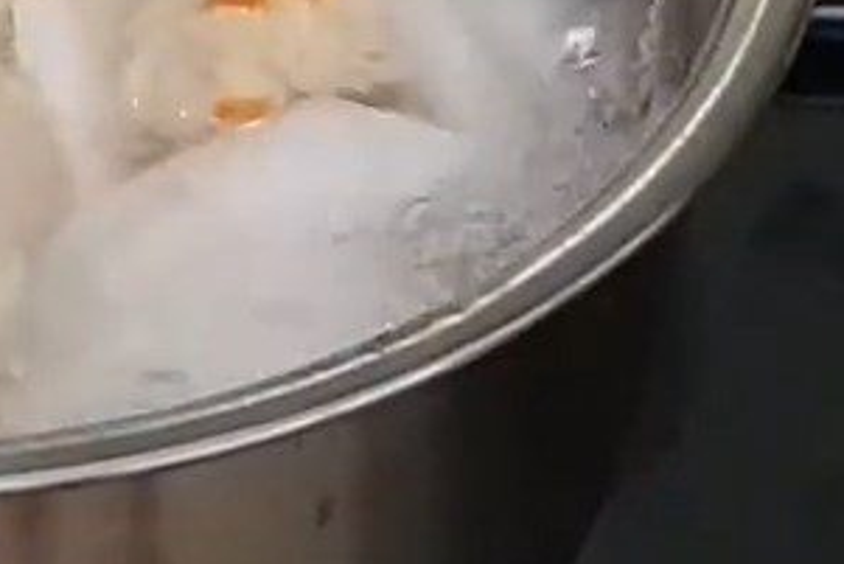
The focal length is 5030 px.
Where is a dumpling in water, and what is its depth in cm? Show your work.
Location: (228, 265)
Endpoints: (4, 388), (464, 147)
Size in the image = sqrt((464 - 4)^2 + (388 - 147)^2) = 519 px
Real size ≈ 6.2 cm
Depth = focal length * real size / size in the image = 5030 * 6.2 / 519 = 60.1 cm
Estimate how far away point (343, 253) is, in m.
0.599
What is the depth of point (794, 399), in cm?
67.4
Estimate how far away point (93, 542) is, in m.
0.511
